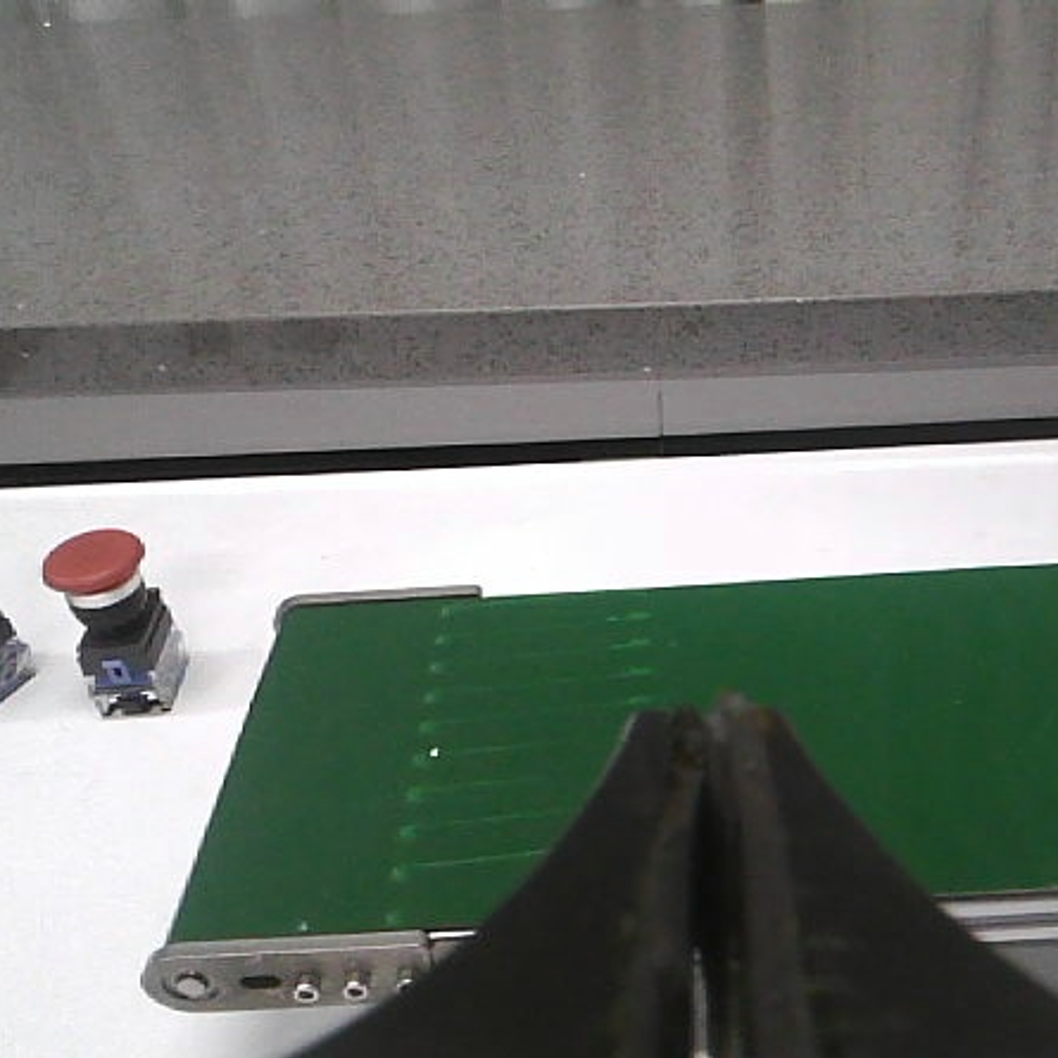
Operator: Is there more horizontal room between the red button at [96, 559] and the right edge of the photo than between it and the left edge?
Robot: Yes
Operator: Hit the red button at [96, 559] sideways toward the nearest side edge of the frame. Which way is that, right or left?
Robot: Left
